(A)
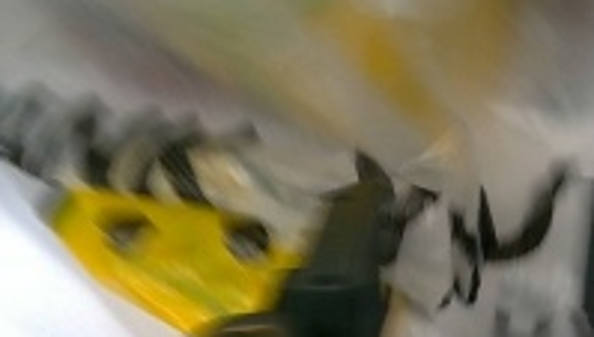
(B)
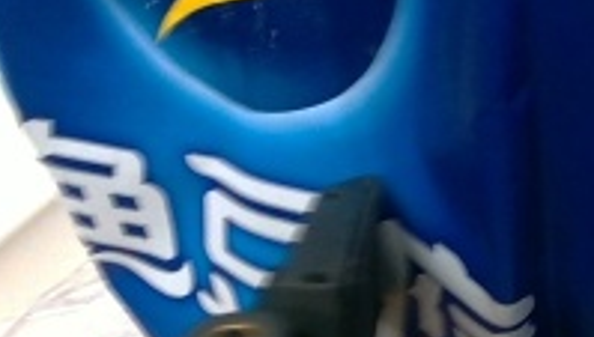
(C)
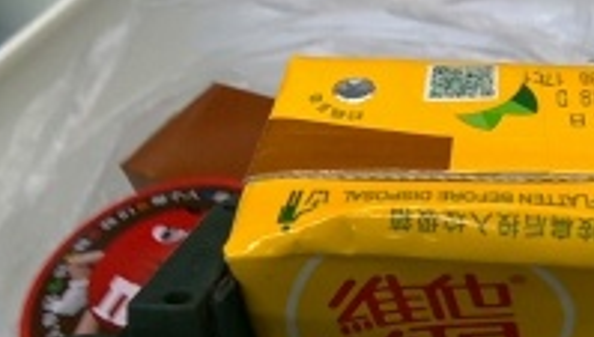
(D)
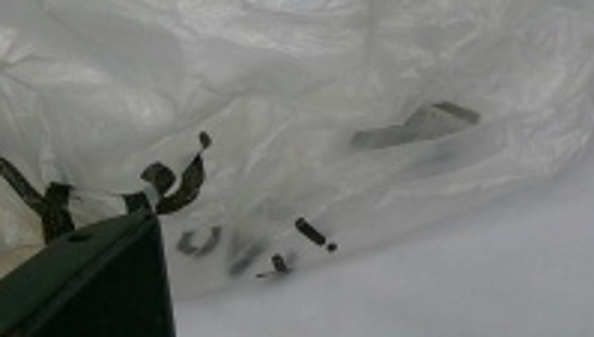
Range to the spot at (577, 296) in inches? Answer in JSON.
{"result_in": 5.9}

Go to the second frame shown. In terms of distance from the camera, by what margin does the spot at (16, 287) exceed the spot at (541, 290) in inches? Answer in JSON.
{"result_in": 7.4}

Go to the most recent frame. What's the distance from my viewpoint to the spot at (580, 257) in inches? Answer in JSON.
{"result_in": 6.2}

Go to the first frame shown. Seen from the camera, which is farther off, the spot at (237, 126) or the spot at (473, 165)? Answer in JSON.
{"result": "spot at (237, 126)"}

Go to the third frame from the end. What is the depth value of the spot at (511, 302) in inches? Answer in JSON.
{"result_in": 3.2}

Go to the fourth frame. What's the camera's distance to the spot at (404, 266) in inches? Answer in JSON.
{"result_in": 6.7}

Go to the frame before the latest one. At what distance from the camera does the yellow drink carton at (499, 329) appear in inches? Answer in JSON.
{"result_in": 2.9}

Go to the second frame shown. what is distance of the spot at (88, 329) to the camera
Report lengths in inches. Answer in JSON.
{"result_in": 9.6}

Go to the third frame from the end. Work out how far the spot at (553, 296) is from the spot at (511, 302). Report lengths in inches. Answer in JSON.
{"result_in": 0.2}

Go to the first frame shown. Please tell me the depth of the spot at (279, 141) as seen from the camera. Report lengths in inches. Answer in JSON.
{"result_in": 6.1}

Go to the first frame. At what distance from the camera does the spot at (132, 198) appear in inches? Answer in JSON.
{"result_in": 6.3}

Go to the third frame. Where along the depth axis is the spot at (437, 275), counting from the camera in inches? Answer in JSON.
{"result_in": 2.8}

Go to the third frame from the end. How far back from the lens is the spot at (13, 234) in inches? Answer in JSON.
{"result_in": 10.3}

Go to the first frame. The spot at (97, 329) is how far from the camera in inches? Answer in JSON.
{"result_in": 6.3}

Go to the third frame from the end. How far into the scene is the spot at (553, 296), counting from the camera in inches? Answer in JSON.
{"result_in": 3.1}

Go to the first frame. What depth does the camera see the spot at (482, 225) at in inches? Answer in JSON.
{"result_in": 4.5}

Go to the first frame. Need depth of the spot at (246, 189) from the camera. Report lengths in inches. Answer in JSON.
{"result_in": 5.9}

